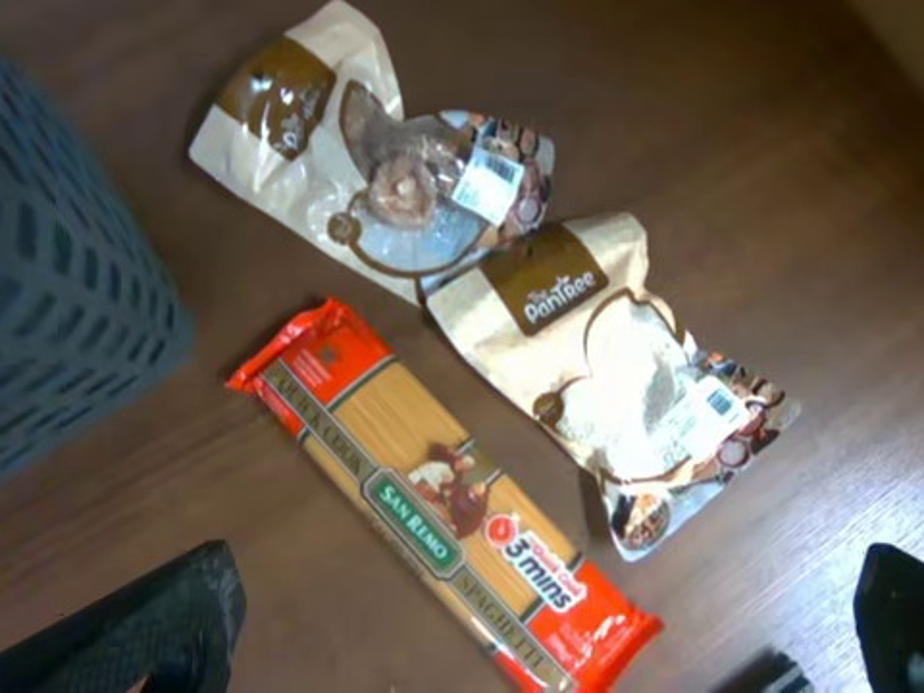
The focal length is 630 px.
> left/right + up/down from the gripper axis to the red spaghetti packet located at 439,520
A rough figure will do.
left: 7 centimetres, down: 19 centimetres
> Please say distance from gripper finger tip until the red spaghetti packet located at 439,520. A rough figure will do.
31 centimetres
